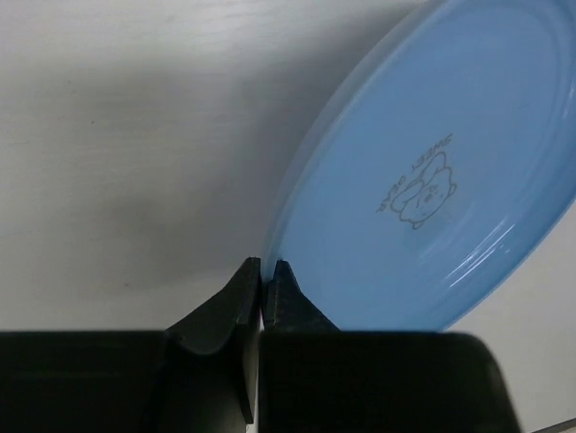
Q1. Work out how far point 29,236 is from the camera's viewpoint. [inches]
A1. 6.7

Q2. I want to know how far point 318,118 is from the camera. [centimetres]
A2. 17.9

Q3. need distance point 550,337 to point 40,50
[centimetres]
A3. 42.4

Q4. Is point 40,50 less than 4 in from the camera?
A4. No.

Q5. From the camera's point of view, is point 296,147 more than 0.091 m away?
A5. Yes.

